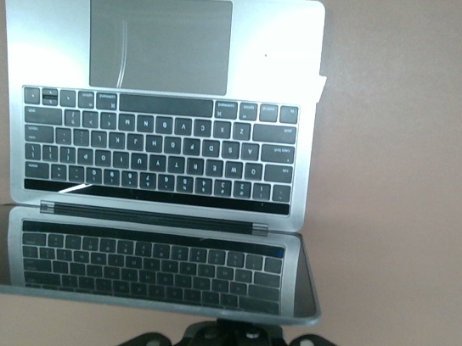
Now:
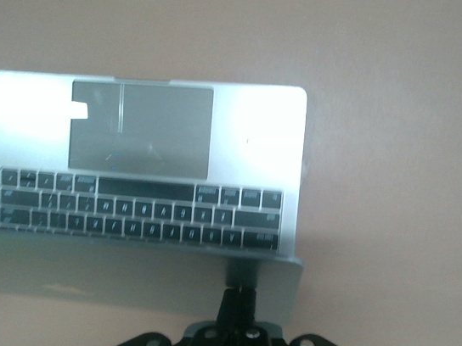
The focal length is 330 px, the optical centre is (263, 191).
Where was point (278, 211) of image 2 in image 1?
[295, 124]
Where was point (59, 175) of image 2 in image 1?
[80, 92]
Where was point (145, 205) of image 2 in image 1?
[166, 120]
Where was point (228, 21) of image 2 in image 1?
out of view
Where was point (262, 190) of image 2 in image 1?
[280, 105]
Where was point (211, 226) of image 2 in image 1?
[230, 140]
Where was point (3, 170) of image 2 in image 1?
[26, 87]
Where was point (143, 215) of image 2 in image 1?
[164, 131]
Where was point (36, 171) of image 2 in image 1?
[58, 88]
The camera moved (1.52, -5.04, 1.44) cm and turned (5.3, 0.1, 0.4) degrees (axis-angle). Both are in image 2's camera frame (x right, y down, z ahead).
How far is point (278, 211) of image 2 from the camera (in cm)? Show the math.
Same point in image 1: (295, 124)
Lens distortion: small
Corrected for the turn = (295, 124) rotated by (-5.3, -0.1, -0.4) degrees = (294, 155)
Shift in y = 155 - 211 = -56 px
Pixels from centre = 155 - 191 = -36 px
Depth = (focal length * move down - pixels from centre * move ahead) / shift = (330 * (-5.04) - (-36) * 1.44) / (-56) = (-1663.2 - (-51.84)) / (-56) = -1611.36 / (-56) = 28.8 cm
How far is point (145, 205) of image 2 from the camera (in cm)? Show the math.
Same point in image 1: (166, 120)
Lens distortion: small
Corrected for the turn = (166, 120) rotated by (-5.3, -0.1, -0.4) degrees = (166, 152)
Shift in y = 152 - 205 = -53 px
Pixels from centre = 152 - 191 = -39 px
Depth = (focal length * move down - pixels from centre * move ahead) / shift = (330 * (-5.04) - (-39) * 1.44) / (-53) = (-1663.2 - (-56.16)) / (-53) = -1607.04 / (-53) = 30.3 cm
